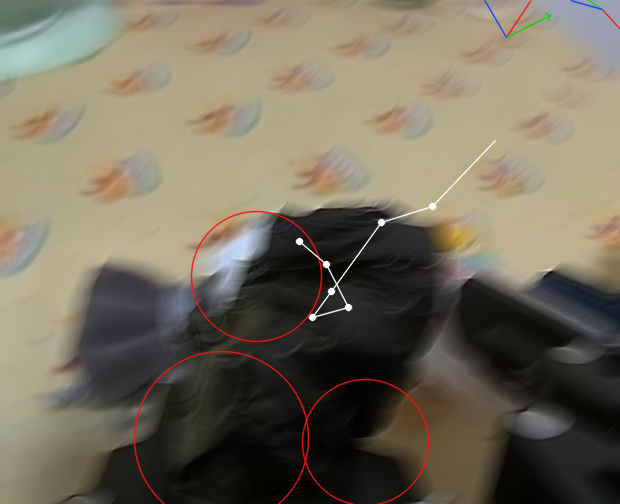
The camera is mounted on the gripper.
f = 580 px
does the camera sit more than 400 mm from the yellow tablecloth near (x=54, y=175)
No.
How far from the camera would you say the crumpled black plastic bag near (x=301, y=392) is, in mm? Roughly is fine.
87
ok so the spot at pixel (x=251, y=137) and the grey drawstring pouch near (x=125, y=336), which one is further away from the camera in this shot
spot at pixel (x=251, y=137)
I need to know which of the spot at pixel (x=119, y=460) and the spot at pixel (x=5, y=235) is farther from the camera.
spot at pixel (x=5, y=235)
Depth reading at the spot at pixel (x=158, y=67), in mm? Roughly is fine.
414
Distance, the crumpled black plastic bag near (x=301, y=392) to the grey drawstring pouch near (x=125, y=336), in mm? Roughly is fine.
131
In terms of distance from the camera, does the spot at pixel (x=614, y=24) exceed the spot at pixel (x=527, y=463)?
Yes.
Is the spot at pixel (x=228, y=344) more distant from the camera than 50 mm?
Yes.
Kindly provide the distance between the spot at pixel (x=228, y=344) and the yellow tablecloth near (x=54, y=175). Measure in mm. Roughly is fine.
260
